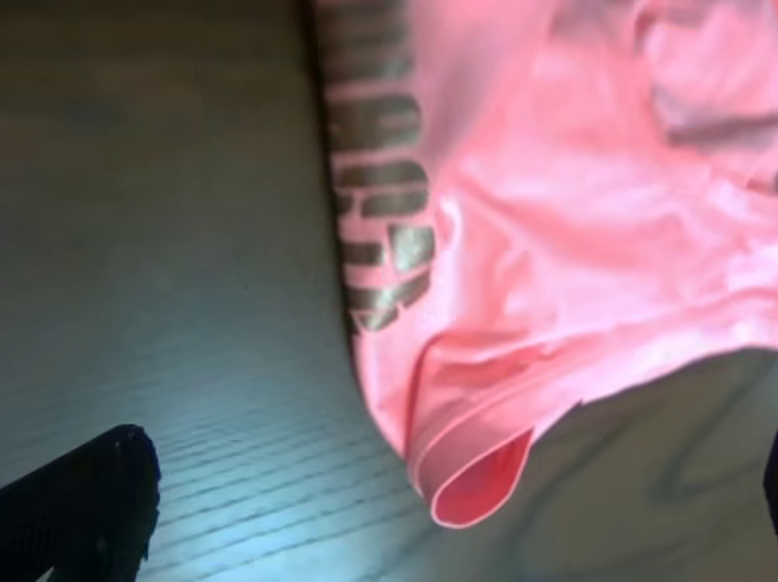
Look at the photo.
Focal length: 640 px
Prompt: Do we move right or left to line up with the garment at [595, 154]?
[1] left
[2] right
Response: 2

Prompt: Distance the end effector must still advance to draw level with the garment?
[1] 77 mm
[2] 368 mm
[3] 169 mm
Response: 3

